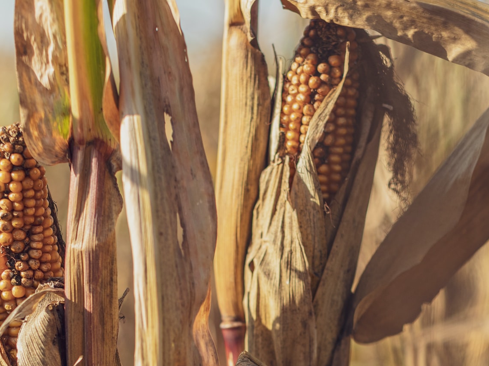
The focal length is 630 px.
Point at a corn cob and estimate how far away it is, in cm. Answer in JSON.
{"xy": [15, 229], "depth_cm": 32.5}
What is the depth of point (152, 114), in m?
0.311
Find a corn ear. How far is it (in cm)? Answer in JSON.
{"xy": [310, 96], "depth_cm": 39.3}
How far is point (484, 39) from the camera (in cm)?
33.9
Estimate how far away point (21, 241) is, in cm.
32.5
